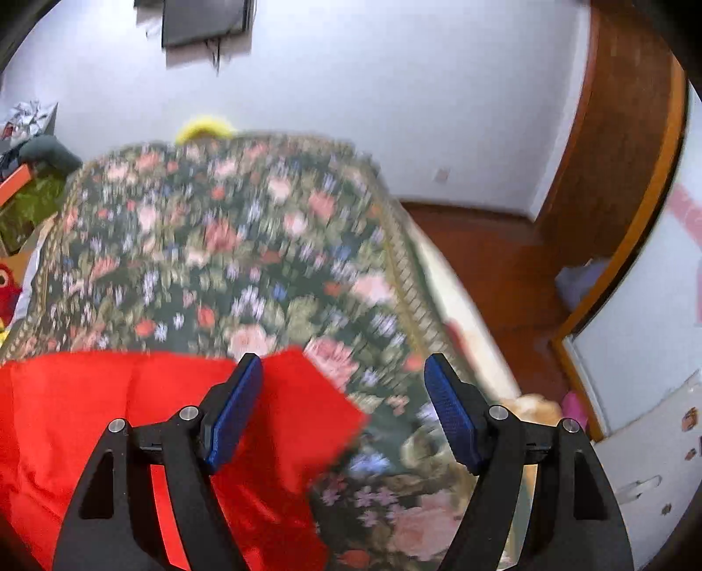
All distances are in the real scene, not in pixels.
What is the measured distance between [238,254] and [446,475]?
33.0 centimetres

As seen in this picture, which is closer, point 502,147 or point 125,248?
point 125,248

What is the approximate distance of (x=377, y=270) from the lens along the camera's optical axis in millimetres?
376

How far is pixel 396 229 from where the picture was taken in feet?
1.442

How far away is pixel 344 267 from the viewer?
0.369m

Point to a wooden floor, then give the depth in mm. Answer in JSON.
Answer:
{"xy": [496, 264], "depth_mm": 1276}

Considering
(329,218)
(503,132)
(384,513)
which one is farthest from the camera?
(503,132)

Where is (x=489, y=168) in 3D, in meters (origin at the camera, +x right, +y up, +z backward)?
(0.915, 0.756, -1.383)

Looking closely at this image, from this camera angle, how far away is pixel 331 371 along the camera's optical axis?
0.762 feet

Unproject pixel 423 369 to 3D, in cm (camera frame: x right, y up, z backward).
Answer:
(8.1, -7.9, -25.4)

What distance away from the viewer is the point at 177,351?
19.5 centimetres

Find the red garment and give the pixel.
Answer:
[110, 404]

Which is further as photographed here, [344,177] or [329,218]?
[344,177]

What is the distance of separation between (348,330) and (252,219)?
0.707 ft

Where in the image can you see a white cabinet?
[650, 395]

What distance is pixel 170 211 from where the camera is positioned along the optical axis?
1.341 ft

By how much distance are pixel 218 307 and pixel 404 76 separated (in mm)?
1334

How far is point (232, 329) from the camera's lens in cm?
22.8

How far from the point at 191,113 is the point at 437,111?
4.039ft

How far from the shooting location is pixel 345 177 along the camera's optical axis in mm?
485
